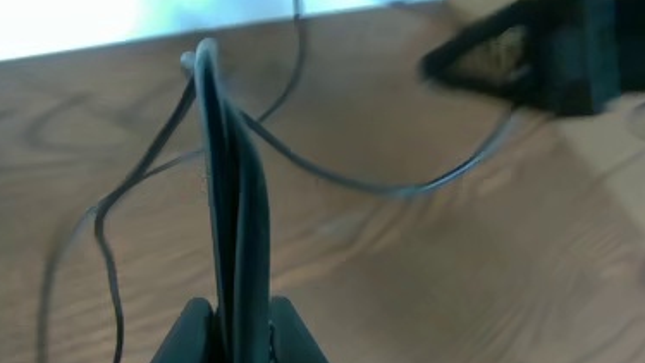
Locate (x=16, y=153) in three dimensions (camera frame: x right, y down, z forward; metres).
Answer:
(-0.298, -0.025, 0.508)

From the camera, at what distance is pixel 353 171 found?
717 mm

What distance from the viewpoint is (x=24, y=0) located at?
0.502 meters

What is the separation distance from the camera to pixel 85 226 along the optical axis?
509 millimetres

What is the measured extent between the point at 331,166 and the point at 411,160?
134mm

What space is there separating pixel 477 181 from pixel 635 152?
11.50 inches

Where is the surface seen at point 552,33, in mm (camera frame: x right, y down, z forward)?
(118, -77, 302)

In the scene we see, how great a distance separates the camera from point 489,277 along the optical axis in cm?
73.4

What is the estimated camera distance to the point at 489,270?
2.424 ft

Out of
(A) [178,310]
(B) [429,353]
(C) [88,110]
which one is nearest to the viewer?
(A) [178,310]

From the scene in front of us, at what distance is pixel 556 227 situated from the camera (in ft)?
2.788

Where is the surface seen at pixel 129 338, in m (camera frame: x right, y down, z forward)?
(-0.168, 0.137, 0.482)

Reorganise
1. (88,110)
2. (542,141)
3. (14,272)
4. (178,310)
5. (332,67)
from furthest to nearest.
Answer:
(542,141), (332,67), (88,110), (178,310), (14,272)

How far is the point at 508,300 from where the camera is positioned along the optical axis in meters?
0.728

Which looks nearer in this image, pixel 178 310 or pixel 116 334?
pixel 116 334

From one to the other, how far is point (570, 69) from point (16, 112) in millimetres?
494

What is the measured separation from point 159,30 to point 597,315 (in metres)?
0.670

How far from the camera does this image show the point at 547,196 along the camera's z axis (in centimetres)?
88.1

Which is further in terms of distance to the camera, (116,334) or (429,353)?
(429,353)

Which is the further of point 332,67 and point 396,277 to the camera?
point 332,67

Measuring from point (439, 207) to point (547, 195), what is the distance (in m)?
0.219

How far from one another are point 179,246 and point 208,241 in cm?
3.2

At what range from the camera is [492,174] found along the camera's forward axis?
2.780 feet
